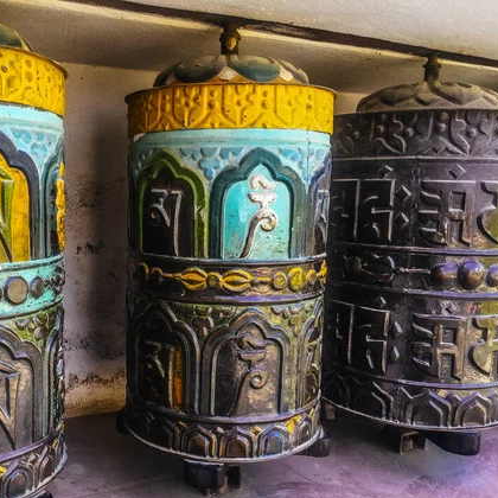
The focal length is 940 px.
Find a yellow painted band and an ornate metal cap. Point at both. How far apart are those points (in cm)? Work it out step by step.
Yellow painted band: at (230, 107), depth ≈ 116.0 cm
Ornate metal cap: at (231, 66), depth ≈ 118.8 cm
Difference across the image ≈ 5.6 cm
Depth difference = 118.8 − 116.0 = 2.8 cm
Straight-line distance = √(difference across the image² + depth difference²) = √(5.6² + 2.8²) = 6.3 cm
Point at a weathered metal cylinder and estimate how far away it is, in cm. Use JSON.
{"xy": [228, 260], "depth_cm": 118.0}
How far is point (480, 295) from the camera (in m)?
1.319
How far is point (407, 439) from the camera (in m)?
1.447
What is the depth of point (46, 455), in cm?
113.7
